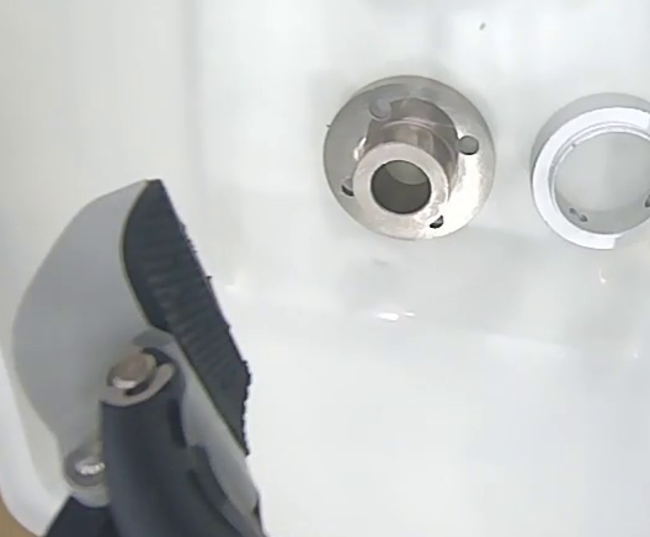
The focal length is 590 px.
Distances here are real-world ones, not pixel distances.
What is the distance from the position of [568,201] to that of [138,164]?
0.15 metres

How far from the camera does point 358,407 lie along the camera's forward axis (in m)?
0.27

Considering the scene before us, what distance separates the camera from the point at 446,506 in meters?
0.30

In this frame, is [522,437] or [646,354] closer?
[646,354]

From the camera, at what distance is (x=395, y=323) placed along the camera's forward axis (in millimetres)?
239

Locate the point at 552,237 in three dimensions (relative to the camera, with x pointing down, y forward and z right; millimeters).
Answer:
(-10, 198, 79)

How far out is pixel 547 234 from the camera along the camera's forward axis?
19.9 centimetres

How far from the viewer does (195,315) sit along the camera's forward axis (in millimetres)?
113

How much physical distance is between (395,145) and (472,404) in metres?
0.13

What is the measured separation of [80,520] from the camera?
88 mm

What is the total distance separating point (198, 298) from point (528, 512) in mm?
239

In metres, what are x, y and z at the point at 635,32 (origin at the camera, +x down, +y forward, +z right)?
(-0.070, 0.155, 0.091)

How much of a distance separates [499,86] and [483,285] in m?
0.08

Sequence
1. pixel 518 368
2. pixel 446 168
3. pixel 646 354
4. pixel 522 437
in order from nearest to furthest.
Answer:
pixel 446 168
pixel 646 354
pixel 518 368
pixel 522 437

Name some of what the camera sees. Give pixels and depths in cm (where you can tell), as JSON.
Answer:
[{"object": "silver ring", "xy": [608, 168]}, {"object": "grey metal flanged hub", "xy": [408, 168], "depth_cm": 17.9}]

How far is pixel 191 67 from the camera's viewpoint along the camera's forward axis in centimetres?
20.0

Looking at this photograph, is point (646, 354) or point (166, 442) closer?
point (166, 442)

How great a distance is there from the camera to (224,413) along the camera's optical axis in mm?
105
